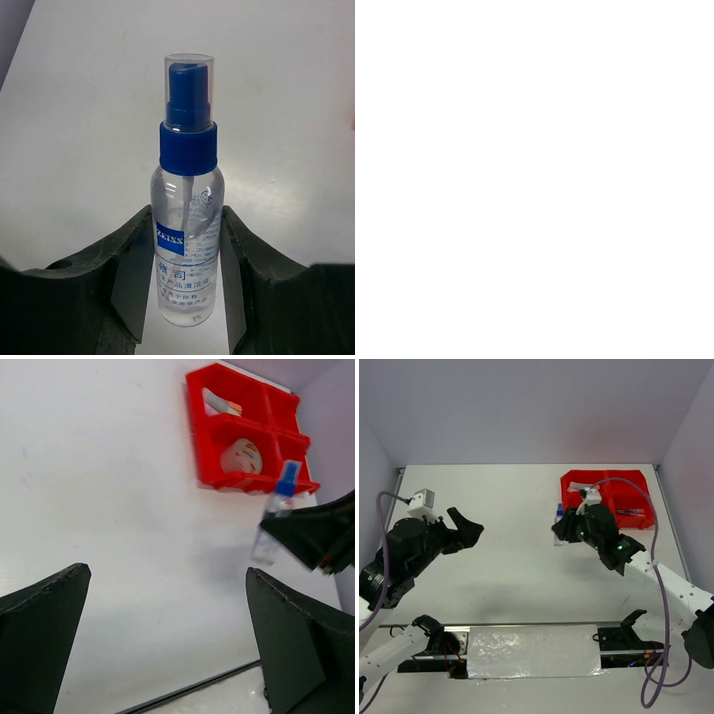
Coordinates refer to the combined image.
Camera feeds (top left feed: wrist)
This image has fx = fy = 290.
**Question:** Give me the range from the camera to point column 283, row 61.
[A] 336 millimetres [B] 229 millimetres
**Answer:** [A]

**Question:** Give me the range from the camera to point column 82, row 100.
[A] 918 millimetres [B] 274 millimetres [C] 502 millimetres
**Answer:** [C]

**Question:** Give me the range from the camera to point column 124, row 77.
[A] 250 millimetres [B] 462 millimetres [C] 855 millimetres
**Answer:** [B]

